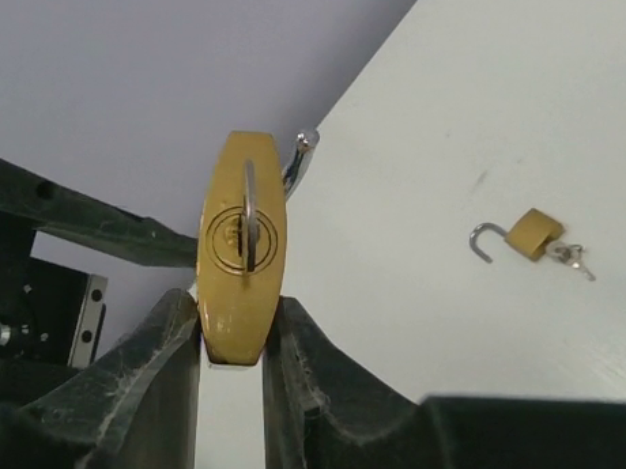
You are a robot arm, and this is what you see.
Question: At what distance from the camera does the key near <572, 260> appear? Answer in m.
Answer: The depth is 0.486 m.

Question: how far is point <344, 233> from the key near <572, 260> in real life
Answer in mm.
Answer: Roughly 243 mm.

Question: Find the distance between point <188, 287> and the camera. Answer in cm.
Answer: The depth is 84.3 cm.

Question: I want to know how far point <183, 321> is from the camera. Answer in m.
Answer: 0.110 m.

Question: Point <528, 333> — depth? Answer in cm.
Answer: About 48.2 cm from the camera.

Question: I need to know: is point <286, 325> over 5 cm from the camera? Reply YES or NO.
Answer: YES

